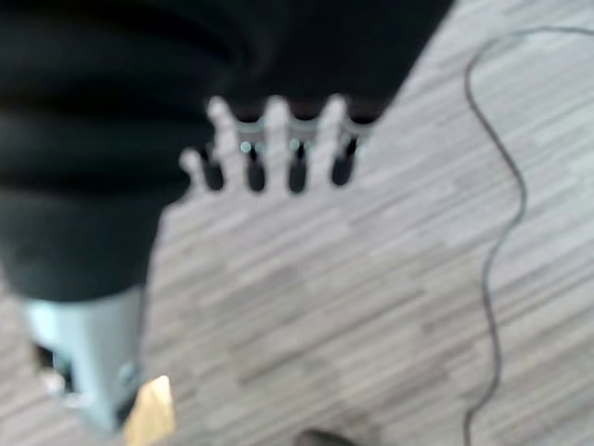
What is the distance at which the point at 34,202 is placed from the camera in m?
0.069

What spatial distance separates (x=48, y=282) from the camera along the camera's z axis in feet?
0.267

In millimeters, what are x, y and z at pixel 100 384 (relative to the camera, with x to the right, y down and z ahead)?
(-62, 50, 99)

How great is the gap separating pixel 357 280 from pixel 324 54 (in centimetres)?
57.5

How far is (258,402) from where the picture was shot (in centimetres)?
57.7

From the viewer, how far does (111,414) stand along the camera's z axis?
107 mm

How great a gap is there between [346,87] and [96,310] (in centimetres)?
10.2

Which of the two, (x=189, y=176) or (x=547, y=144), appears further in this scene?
(x=547, y=144)

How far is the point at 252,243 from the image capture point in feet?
2.204

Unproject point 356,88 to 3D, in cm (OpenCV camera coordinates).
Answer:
(2.3, -4.6, 9.0)

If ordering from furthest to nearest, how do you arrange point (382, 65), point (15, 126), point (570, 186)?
point (570, 186), point (382, 65), point (15, 126)

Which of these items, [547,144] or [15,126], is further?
[547,144]

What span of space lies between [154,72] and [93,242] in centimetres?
4.6

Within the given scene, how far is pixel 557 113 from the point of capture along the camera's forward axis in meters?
0.649

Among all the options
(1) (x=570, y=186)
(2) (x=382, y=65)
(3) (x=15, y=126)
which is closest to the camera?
(3) (x=15, y=126)

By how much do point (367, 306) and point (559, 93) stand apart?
2.164 ft

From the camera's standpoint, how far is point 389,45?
77 millimetres

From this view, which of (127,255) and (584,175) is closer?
(127,255)

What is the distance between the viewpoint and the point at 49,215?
0.233 feet

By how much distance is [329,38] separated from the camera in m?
0.075

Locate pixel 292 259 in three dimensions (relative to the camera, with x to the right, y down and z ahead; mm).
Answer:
(22, 50, 648)

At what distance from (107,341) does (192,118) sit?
0.074 metres

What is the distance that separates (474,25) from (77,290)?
103.3 cm
